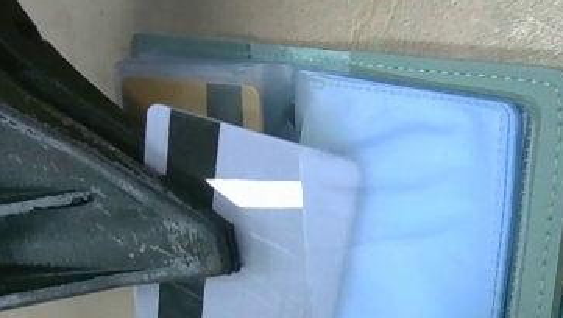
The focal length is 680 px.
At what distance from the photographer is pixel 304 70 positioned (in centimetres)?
17.2

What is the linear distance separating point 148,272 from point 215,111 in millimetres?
44

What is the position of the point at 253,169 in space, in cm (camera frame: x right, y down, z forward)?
(-0.6, 0.3, 16.9)

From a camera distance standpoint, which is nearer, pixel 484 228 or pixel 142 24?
pixel 484 228

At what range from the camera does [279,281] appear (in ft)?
0.560

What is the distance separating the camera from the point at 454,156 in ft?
0.437

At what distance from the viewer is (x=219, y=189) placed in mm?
173

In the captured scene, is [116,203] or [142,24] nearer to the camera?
[116,203]

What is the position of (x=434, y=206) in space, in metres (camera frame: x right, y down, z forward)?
(0.032, 0.010, 0.138)

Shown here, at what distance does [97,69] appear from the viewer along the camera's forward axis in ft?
0.898

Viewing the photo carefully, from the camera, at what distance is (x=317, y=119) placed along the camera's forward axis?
0.543 feet

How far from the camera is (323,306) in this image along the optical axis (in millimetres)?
166

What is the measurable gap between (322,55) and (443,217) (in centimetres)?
5.5

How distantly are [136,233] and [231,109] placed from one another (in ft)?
0.127

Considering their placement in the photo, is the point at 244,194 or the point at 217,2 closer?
the point at 244,194

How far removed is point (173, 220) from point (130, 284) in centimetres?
2.2

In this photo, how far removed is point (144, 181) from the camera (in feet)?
0.557

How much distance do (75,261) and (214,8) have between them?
0.266 feet

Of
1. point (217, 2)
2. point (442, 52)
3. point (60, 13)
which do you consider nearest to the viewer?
point (442, 52)

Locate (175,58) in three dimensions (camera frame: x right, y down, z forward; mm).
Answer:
(-29, -28, 211)

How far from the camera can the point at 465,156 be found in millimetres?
131

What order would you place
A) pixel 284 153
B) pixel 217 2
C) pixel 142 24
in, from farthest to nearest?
pixel 142 24 → pixel 217 2 → pixel 284 153

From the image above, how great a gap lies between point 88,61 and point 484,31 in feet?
0.596
